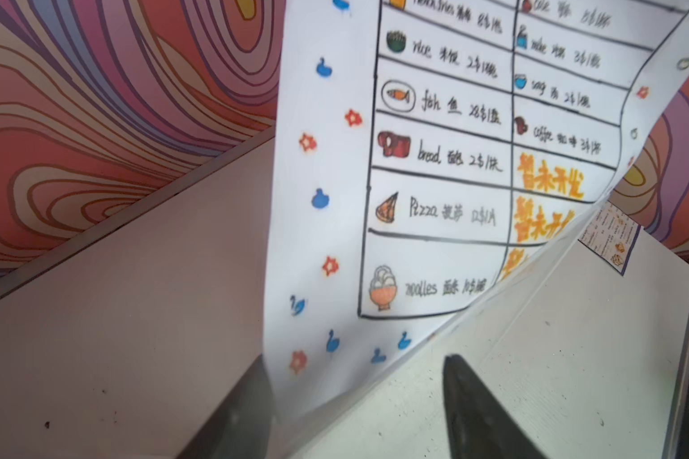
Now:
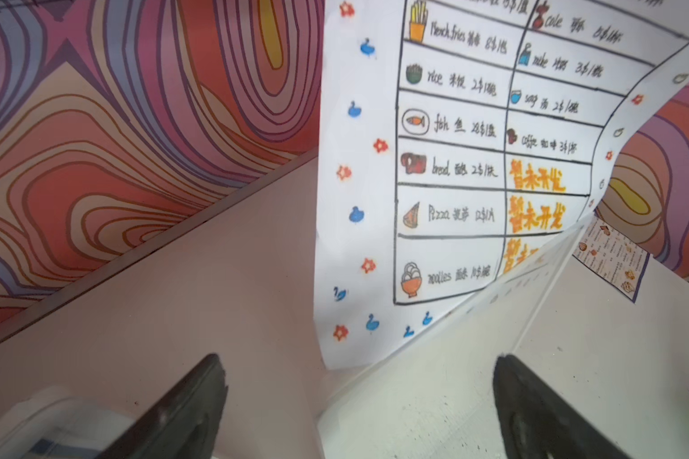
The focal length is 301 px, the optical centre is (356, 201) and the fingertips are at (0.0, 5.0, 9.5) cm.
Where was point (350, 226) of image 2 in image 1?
[312, 213]
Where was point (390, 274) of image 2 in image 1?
[356, 278]
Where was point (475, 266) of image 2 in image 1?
[468, 279]
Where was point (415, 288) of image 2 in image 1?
[388, 299]
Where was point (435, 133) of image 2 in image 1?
[422, 112]
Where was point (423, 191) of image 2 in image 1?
[404, 179]
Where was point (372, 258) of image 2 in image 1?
[335, 256]
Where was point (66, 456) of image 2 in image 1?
out of view
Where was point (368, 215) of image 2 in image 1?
[334, 201]
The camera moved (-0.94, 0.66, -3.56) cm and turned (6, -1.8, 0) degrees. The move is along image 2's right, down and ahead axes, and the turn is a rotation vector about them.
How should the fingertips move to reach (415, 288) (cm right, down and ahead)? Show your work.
In image 1: (388, 299)
Lens distortion: small
Without the rotation = (388, 299) rotated by (-6, 1.8, 0) degrees = (399, 336)
Shift in y = 336 - 288 = 48 px
Pixels from centre = 336 - 201 = 135 px
Depth = (focal length × move down - pixels from centre × move ahead) / shift = (301 × 0.66 - 135 × (-3.56)) / 48 = (198.66 - (-480.6)) / 48 = 679.26 / 48 = 14.2 cm
Right of the camera ≈ 2.8 cm
Down from the camera ≈ 3.9 cm
From the fingertips = (right, down, depth) - fingertips = (2.8, 3.9, 14.2) - (0.0, 5.0, 9.5) = (2.8, -1.1, 4.7) cm
If I closed now, would that point be between the fingertips? no
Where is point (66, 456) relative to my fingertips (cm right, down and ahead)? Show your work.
In image 1: out of view, so can't triangulate
Depth ≈ 12.0 cm
Right of the camera ≈ -11.6 cm
Down from the camera ≈ 9.6 cm
From the fingertips = (right, down, depth) - fingertips = (-11.6, 9.6, 12.0) - (0.0, 5.0, 9.5) = (-11.6, 4.6, 2.5) cm
If I closed now, would that point be between the fingertips? no
